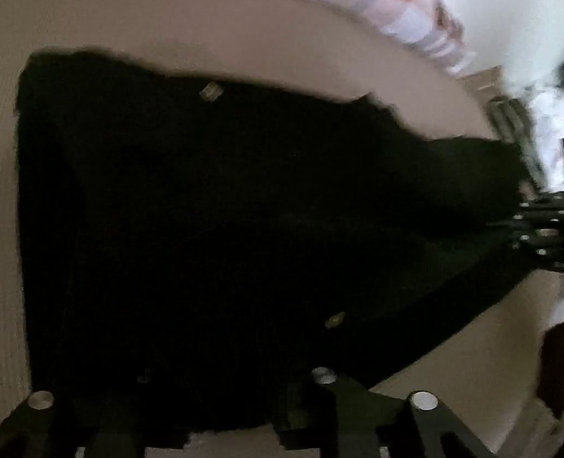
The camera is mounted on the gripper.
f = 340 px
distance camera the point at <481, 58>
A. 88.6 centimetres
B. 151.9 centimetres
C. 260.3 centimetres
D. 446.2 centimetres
A
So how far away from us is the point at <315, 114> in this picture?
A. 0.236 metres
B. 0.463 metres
A
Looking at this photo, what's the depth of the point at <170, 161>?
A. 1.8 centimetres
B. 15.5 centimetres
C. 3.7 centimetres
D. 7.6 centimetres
B
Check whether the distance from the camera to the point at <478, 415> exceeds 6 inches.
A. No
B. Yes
B
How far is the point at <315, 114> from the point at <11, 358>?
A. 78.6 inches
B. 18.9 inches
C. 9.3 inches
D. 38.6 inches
C
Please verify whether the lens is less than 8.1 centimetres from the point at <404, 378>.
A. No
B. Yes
A
